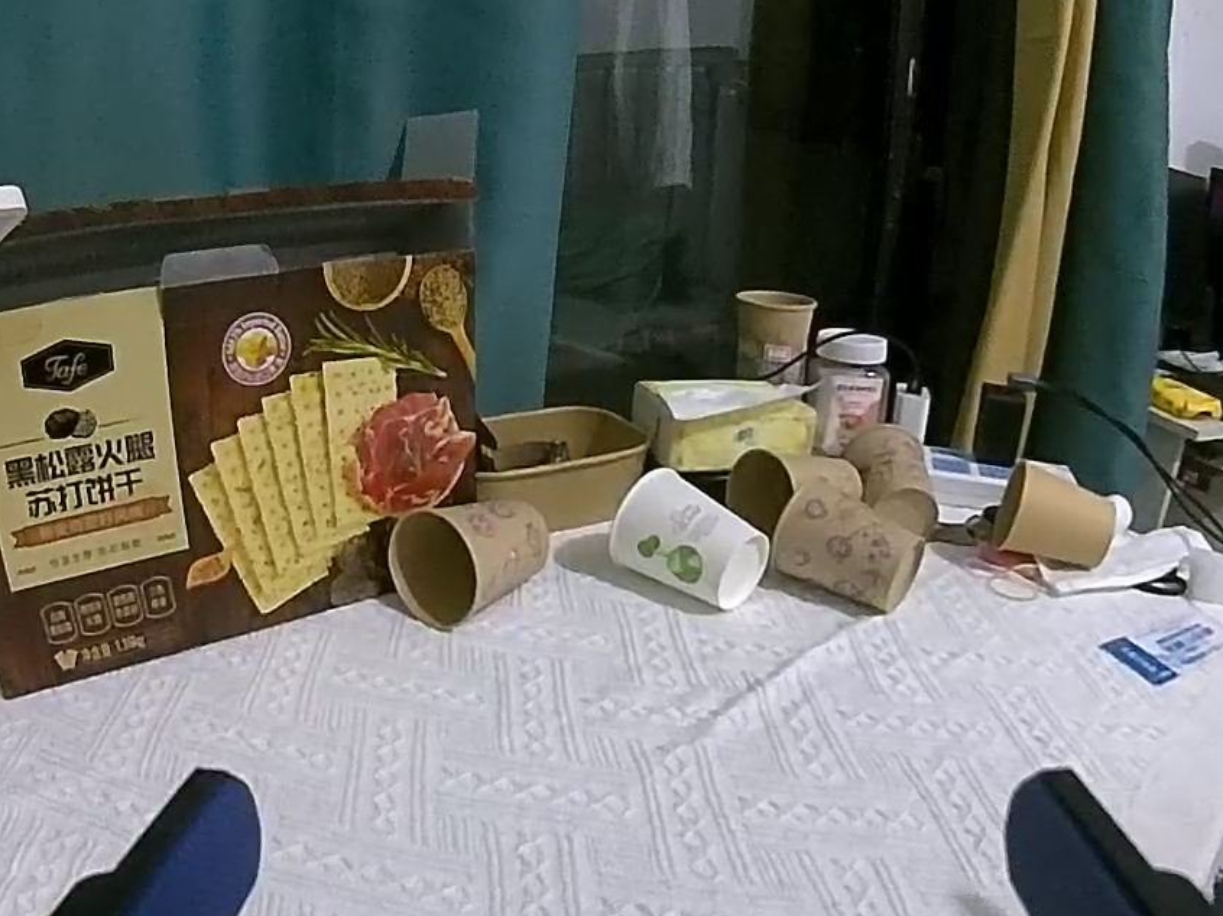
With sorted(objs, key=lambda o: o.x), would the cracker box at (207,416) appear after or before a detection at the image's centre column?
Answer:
before
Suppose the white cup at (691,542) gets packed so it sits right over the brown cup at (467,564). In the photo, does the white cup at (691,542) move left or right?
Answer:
left
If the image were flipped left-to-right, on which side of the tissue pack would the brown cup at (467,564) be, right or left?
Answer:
right
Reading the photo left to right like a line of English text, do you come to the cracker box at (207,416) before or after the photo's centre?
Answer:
before
